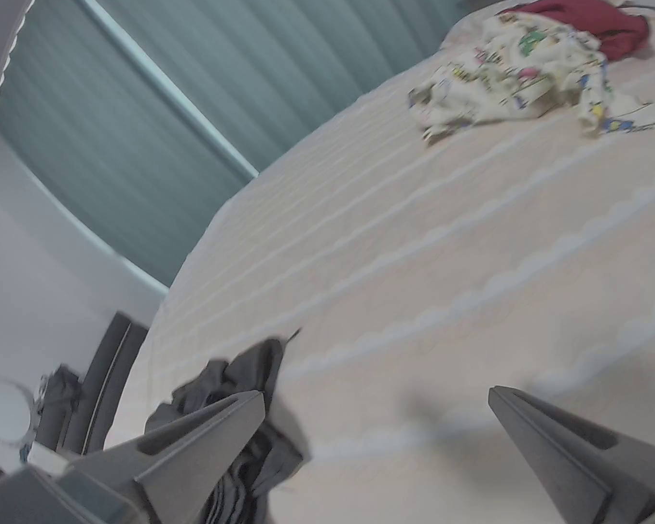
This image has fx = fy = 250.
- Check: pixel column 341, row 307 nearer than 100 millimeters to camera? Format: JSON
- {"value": false}
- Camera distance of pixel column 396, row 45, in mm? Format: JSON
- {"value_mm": 1105}
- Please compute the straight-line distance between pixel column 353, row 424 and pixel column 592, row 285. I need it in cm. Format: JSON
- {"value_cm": 18.9}
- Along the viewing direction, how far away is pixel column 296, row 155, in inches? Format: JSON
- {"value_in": 38.2}
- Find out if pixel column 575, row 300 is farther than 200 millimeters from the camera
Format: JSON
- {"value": false}
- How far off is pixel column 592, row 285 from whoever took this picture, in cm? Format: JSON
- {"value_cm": 10.1}
